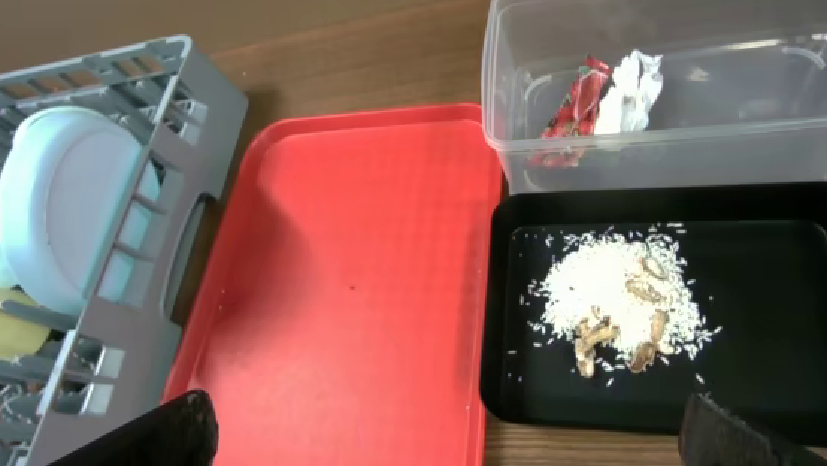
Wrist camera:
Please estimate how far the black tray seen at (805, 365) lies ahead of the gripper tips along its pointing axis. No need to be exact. 201 millimetres
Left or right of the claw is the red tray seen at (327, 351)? Left
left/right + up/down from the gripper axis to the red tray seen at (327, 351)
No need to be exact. Left by 109 millimetres and down by 201 millimetres
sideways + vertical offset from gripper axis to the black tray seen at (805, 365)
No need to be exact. Right by 251 millimetres and down by 151 millimetres
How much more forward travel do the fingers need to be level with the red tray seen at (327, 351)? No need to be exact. 279 millimetres
